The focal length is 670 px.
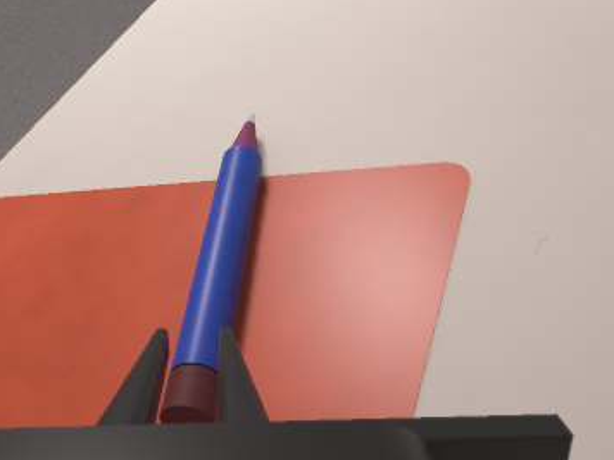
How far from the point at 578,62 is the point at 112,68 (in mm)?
268

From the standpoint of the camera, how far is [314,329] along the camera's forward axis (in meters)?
0.194

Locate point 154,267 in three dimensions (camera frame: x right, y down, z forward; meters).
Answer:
(-0.057, 0.014, 0.241)

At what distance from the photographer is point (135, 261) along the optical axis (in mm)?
249

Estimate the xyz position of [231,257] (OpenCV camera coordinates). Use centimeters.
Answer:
(-2.4, 0.9, 21.1)

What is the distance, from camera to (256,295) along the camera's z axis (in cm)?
21.3

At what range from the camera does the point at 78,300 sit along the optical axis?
242 mm

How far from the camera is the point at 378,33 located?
1.033 feet

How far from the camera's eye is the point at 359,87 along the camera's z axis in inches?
11.26

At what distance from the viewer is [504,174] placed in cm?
21.7

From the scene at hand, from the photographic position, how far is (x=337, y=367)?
18.1cm

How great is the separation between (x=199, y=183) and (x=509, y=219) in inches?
4.99
